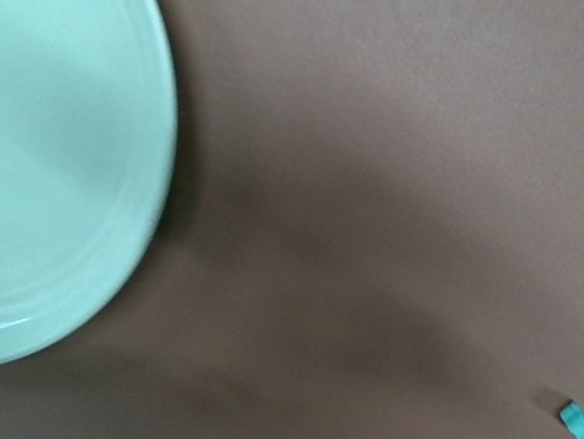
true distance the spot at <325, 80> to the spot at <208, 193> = 60 mm.
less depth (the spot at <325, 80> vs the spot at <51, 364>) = The spot at <325, 80>.
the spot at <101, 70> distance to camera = 206 mm.
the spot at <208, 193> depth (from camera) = 218 mm.
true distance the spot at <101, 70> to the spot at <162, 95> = 34 mm.
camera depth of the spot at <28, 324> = 216 mm.
